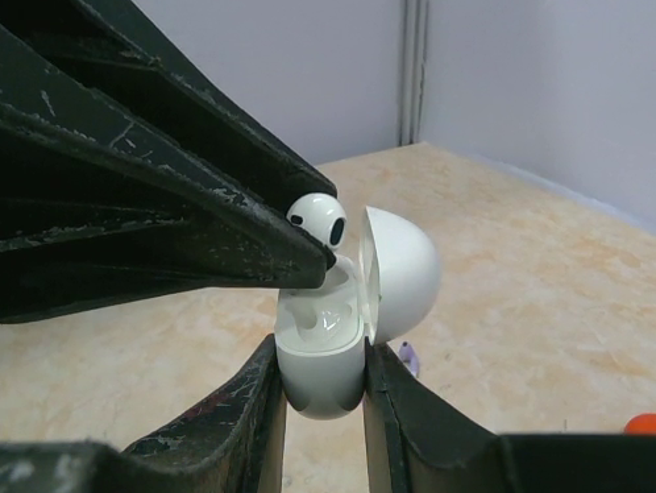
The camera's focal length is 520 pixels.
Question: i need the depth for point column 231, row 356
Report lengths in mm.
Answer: 443mm

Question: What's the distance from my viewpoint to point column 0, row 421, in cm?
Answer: 38.7cm

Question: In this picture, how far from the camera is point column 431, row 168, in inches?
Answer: 32.8in

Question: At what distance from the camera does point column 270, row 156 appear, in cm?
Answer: 12.0cm

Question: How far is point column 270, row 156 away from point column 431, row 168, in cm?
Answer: 74.3cm

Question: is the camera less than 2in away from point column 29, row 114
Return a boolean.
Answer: false

